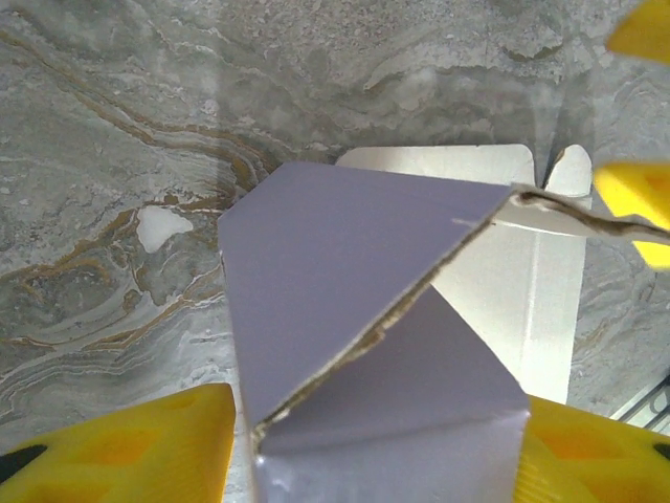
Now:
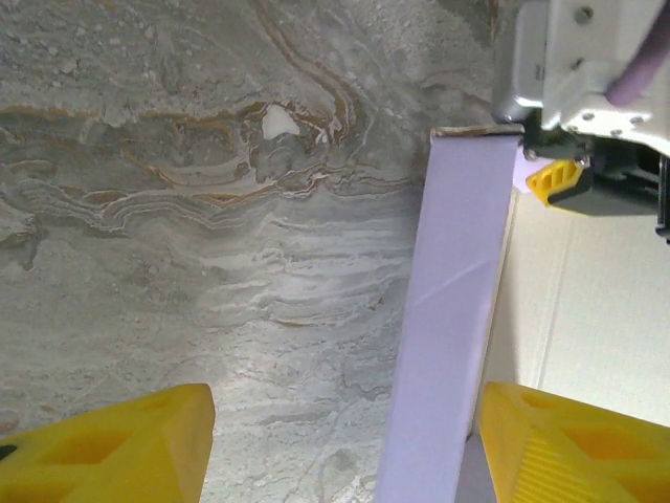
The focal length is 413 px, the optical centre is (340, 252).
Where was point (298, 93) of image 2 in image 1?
[176, 178]
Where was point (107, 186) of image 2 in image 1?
out of view
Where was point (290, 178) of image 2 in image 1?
[199, 285]
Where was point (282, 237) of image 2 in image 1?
[210, 352]
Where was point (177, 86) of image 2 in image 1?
[8, 237]
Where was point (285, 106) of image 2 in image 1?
[161, 202]
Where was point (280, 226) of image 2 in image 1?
[203, 342]
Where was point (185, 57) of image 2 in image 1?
[3, 197]
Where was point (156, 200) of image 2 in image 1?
[39, 369]
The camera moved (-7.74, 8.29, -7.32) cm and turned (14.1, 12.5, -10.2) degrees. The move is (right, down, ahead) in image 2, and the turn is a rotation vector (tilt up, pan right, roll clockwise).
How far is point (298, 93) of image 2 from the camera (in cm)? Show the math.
Same point in image 1: (176, 178)
Lens distortion: small
With the camera's turn undone = (176, 178) rotated by (-14.1, -12.5, 10.2) degrees = (74, 239)
Parallax in x = 74 − 298 = -224 px
Pixels from centre = 74 − 340 = -266 px
Depth = (focal length × move right − pixels from centre × move ahead) ÷ parallax = (413 × (-7.74) − (-266) × (-7.32)) ÷ (-224) = (-3196.62 − 1947.12) ÷ (-224) = -5143.74 ÷ (-224) = 23.0 cm
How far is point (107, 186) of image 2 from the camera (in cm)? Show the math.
Same point in image 1: out of view, so can't triangulate
Depth ≈ 18.4 cm
